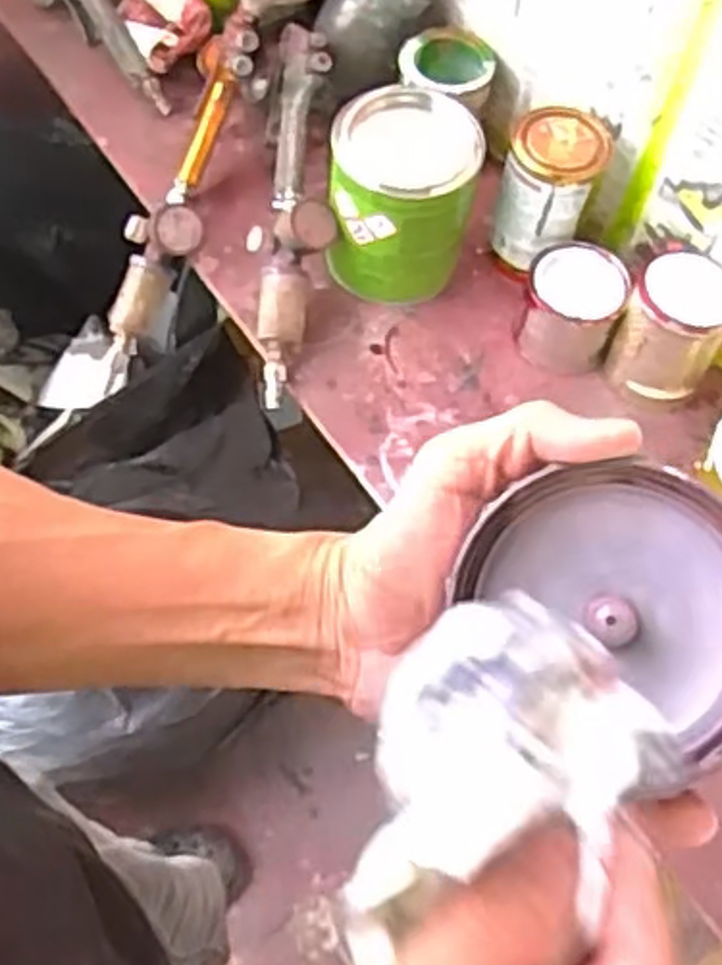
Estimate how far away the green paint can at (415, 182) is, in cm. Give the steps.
Edge pixels: (405, 86), (405, 305)
Actual span ~ 16.6 cm
Apparent span = 305 - 86 = 219 px
Focal length ~ 1090 px
Distance = focal length * actual span / apparent span = 1090 * 16.6 / 219 = 82.6 cm
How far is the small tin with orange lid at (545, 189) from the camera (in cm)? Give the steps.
Edge pixels: (579, 109), (504, 266)
Actual span ~ 13.4 cm
Apparent span = sqrt((579 - 504)**2 + (266 - 109)**2) = 174 px
Distance = focal length * actual span / apparent span = 1090 * 13.4 / 174 = 83.9 cm
